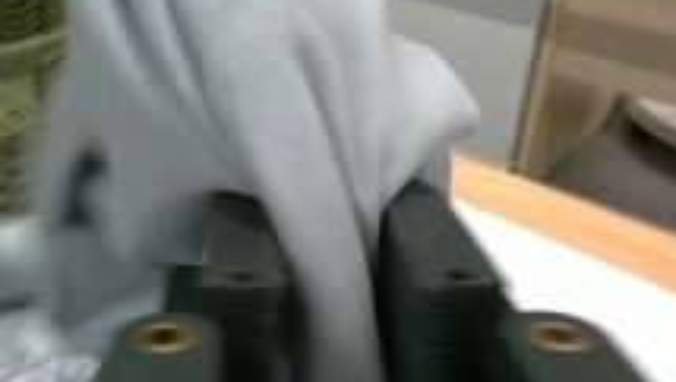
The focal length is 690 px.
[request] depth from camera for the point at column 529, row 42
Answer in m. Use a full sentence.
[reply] The z-distance from the camera to the point at column 529, row 42 is 1.439 metres.
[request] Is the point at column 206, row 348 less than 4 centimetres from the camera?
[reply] Nope
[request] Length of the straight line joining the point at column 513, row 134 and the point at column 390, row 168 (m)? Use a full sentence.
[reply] distance from the point at column 513, row 134 to the point at column 390, row 168 is roughly 1.498 metres
